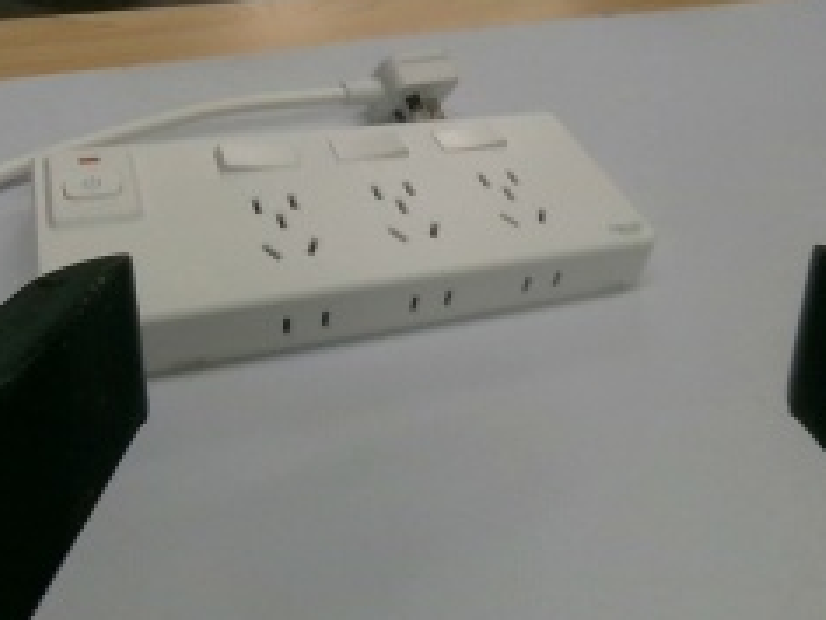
Query: wondering how long the power strip is
Round it.
Result: From one end to the other, the power strip is roughly 8 inches.
Query: The plug and the power strip: which of them is farther from the lens?
Result: Of the plug and the power strip, the more remote from the camera is the plug.
